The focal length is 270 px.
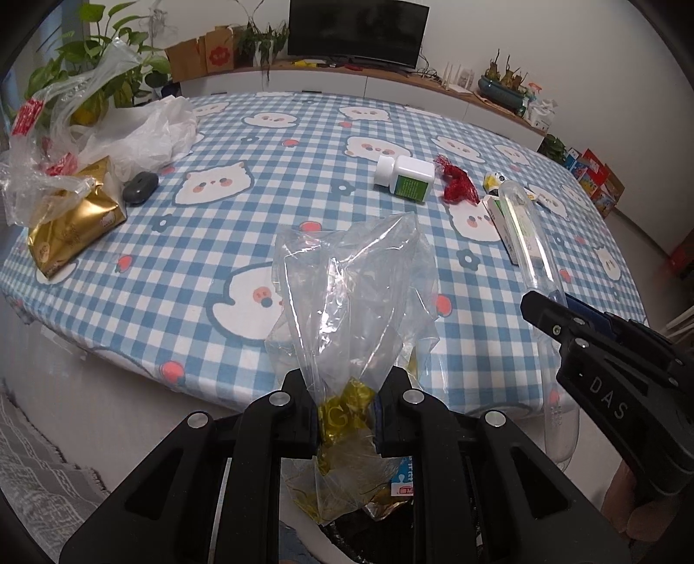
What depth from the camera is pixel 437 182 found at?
33.2 centimetres

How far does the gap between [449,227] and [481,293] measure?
88 mm

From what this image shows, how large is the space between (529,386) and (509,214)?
0.520 feet

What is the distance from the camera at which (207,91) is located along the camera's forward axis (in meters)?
1.117

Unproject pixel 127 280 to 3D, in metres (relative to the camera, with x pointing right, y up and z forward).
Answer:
(-0.220, 0.004, 0.204)

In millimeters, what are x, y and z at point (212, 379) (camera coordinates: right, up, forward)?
(-99, -71, 173)

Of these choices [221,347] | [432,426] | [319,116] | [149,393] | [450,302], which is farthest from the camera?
[149,393]

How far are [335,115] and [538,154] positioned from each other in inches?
21.45

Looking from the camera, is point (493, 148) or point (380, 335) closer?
point (380, 335)

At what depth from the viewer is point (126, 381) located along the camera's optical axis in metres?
0.523

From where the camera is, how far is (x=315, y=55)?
1.093 metres

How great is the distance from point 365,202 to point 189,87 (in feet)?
5.425

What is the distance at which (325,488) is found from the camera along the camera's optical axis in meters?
0.087

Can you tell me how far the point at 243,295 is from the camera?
0.700 ft

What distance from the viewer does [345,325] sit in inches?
3.54

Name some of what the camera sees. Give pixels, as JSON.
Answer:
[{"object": "clear plastic bag", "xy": [353, 282]}]

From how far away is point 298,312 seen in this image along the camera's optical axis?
0.303 ft

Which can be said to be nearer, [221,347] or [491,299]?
[221,347]
